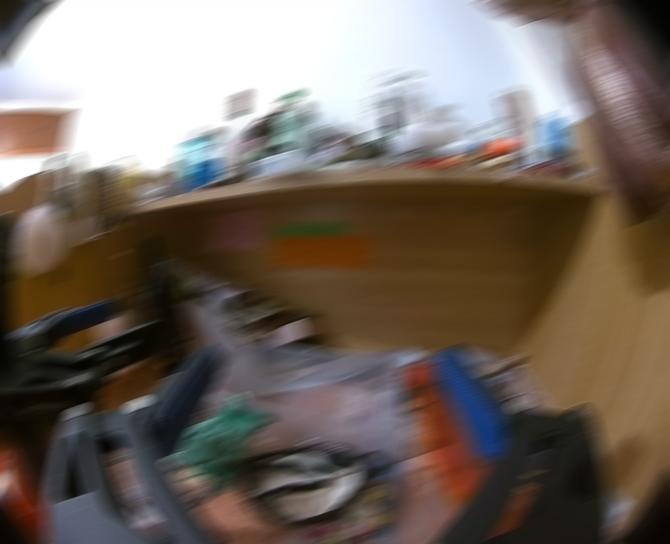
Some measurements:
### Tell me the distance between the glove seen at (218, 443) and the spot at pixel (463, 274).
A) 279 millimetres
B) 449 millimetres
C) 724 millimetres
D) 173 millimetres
B

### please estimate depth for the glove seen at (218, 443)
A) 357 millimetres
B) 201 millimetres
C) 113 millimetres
B

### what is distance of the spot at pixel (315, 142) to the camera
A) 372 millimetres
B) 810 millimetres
A

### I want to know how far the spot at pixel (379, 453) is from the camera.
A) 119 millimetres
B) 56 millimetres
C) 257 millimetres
C

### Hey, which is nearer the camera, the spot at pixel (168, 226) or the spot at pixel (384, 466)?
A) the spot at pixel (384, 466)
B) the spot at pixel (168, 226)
A

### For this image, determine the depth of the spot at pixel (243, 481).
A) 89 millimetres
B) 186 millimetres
B

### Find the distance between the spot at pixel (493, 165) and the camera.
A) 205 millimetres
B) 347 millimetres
A

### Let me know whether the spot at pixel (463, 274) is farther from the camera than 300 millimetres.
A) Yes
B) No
A

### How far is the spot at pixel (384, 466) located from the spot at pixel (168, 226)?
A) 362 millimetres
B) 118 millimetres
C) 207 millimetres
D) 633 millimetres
D

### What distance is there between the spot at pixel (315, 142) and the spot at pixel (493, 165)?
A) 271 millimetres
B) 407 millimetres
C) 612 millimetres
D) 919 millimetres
A

